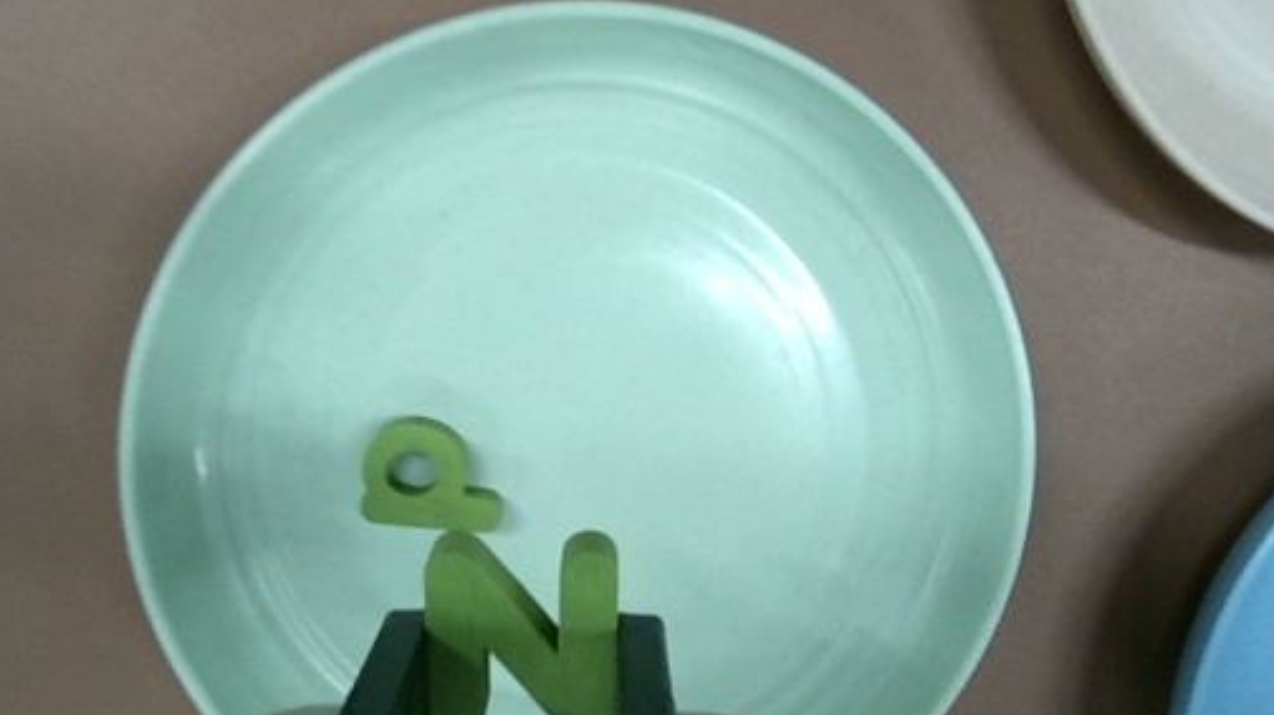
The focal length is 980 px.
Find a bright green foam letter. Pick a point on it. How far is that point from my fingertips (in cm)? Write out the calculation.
Where the fingertips would meet: at (522, 699), depth ~ 16.4 cm
Bright green foam letter: at (484, 615), depth ~ 14.4 cm
Forward = object depth - fingertip depth = 14.4 - 16.4 = -2.0 cm
Right of the fingertips ~ -0.4 cm
Down from the fingertips ~ -2.0 cm
Total distance = sqrt(forward**2 + right**2 + down**2) = sqrt((-2.0)**2 + (-0.4)**2 + (-2.0)**2) = 2.9 cm
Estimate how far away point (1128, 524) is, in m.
0.25
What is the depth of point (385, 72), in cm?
20.4
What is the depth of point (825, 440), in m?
0.23
